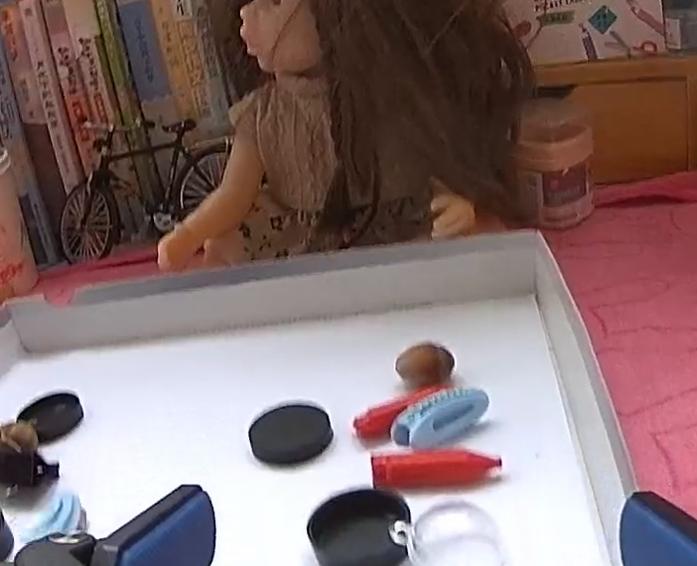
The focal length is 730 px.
[request] Locate a black disc with one point.
[reply] (290,432)
[request] Does the spot at pixel (580,303) or the black cap at (359,531) sit farther from the camera?
[reply] The spot at pixel (580,303)
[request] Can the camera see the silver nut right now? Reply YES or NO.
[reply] NO
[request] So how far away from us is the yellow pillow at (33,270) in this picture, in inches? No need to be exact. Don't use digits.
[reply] No yellow pillow in this image
[request] Which is at a greater distance from the camera, the spot at pixel (371,232) or the spot at pixel (108,205)?
[reply] The spot at pixel (108,205)
[request] Quick one: the spot at pixel (218,317) nearer the lens than the brown nut at (426,362)? Reply YES or NO.
[reply] NO
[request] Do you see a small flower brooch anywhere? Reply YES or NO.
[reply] NO
